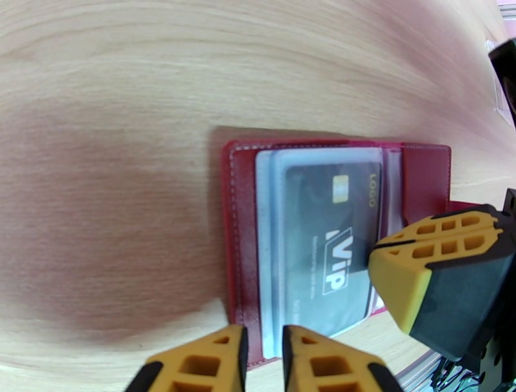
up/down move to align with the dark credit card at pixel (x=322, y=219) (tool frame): 0.03m up.
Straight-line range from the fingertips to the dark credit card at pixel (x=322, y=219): 0.05m.
